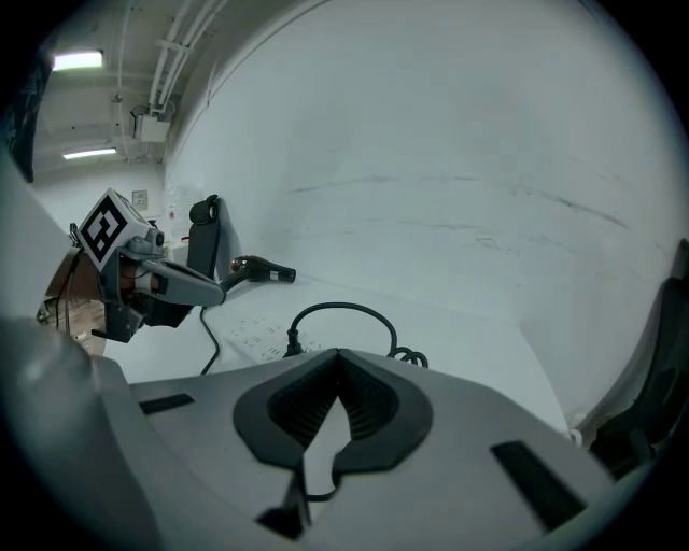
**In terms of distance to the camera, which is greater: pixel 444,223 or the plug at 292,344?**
Pixel 444,223 is the farther one.

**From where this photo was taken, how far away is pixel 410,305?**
Pixel 410,305 sits about 39.9 centimetres away.

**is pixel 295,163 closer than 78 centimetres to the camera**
yes

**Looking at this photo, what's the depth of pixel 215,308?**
Close to 34.5 centimetres.

